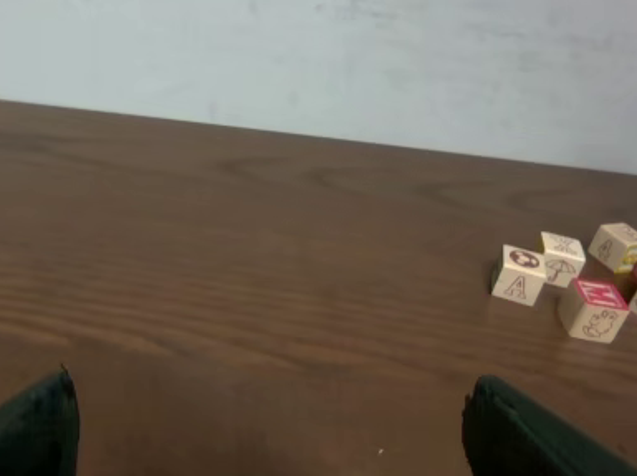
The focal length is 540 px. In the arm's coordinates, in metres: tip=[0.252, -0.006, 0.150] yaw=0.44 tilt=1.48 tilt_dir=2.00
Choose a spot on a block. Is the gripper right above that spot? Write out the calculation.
Block: at (591, 309)
Where the gripper would land: below the image
Error right in the image ≈ 0.232 m
Error up in the image ≈ 0.209 m
Image right, in the arm's axes = (cos(yaw), sin(yaw)) = (cos(0.44), sin(0.44)) = (0.905, 0.426)
Image up, in the arm's axes = (-sin(yaw), cos(yaw)) = (-0.426, 0.905)
Move = error right × image right + error up × image up = 0.232 × (0.905, 0.426) + 0.209 × (-0.426, 0.905) = (0.121, 0.288) m
Goal = tip + move = (0.252, -0.006) + (0.121, 0.288) = (0.373, 0.282) m
Length of the move = √(0.121² + 0.288²) = 0.312 m
Lined up (within 0.02 m)? 0.312 ≥ 0.02, so no
